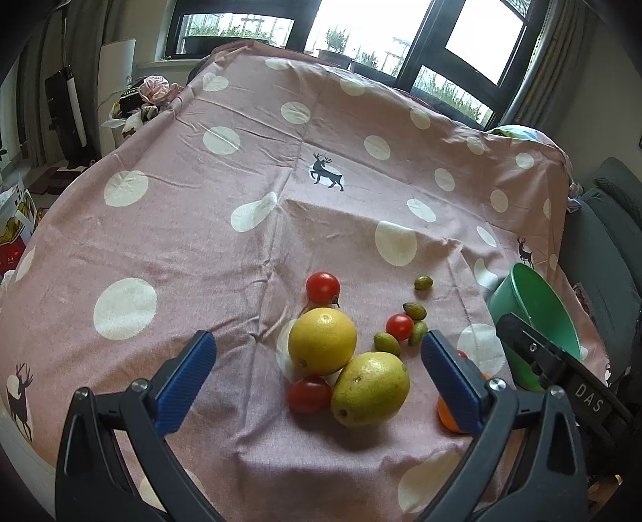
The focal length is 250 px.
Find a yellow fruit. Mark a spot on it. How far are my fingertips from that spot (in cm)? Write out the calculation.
Where the fingertips would meet: pixel (321, 326), depth ≈ 13.1 cm
Yellow fruit: pixel (322, 341), depth ≈ 16.3 cm
Ahead = object depth − fingertip depth = 16.3 − 13.1 = 3.2 cm
Right of the fingertips ≈ 0.0 cm
Down from the fingertips ≈ 1.9 cm
Total distance = √(ahead² + right² + down²) = √(3.2² + 0.0² + 1.9²) = 3.7 cm
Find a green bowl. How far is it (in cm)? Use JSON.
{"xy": [520, 300], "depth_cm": 21.4}
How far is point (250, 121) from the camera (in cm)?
40.3
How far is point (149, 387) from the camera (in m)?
0.062
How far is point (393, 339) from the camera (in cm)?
21.7
